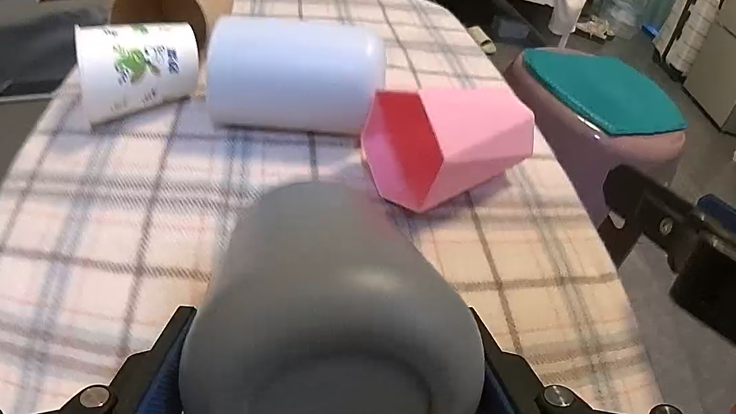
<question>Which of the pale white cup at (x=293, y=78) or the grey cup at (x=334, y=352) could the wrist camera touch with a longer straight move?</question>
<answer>The pale white cup</answer>
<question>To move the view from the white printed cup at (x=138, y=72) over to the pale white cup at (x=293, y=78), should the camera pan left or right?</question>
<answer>Right</answer>
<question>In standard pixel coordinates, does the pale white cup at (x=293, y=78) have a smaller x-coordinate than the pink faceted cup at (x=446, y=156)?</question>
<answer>Yes</answer>
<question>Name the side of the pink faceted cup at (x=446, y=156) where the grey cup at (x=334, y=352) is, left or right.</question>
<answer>Left</answer>
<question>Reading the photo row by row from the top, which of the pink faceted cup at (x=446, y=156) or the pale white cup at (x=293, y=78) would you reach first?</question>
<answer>The pale white cup</answer>
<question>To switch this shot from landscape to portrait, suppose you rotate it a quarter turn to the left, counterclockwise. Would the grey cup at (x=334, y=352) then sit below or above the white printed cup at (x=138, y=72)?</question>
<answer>Above</answer>
